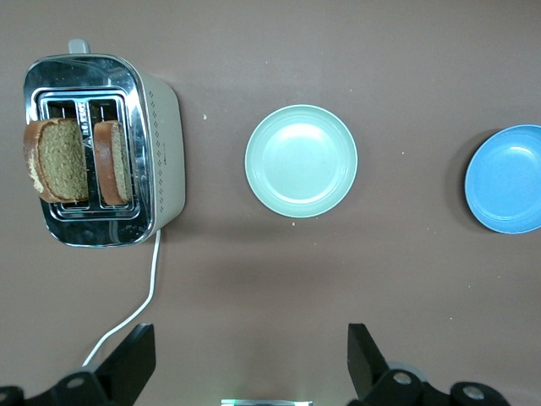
Q1. Is the spot at (301, 253) nearer the camera than the spot at (125, 238), or is it the reverse?
A1. The spot at (125, 238).

Q2. Need depth of the spot at (444, 257) from the camera.
A2. 64 centimeters.

Q3. Let me know the depth of the blue plate at (508, 179).
A3. 60 centimeters.

Q4. Estimate the depth separation of the spot at (355, 72) relative to the spot at (352, 336).
A4. 43 centimeters.

Q5. How far is the spot at (453, 114) from where the picture was taken?
A5. 59 centimeters.

